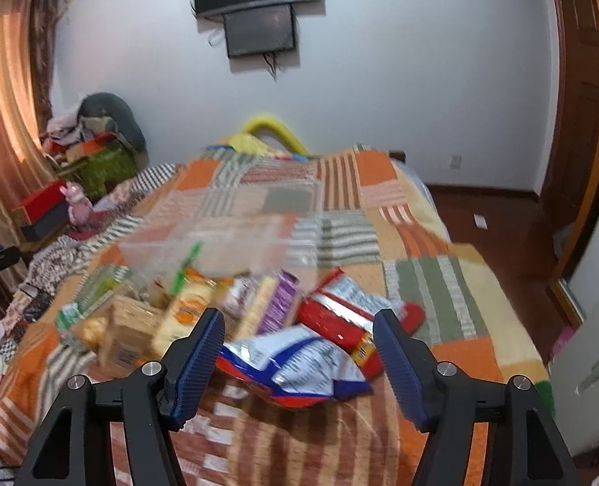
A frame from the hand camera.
Relative to the camera, the blue-white bag seen at (301, 364) sits at a depth of 16.4cm.
Relative to the camera, the surface at (131, 60) sits at a depth of 128.3cm.
Relative to the camera, the surface at (264, 297) sits at a depth of 24.9cm.
Relative to the camera, the surface at (417, 457) sits at a depth of 13.4cm.
Relative to the camera, the surface at (179, 88) sits at a depth of 142.9cm.
Relative to the camera, the surface at (257, 425) sits at a depth of 16.9cm.
The surface at (326, 426) appears at a camera distance of 16.8cm.
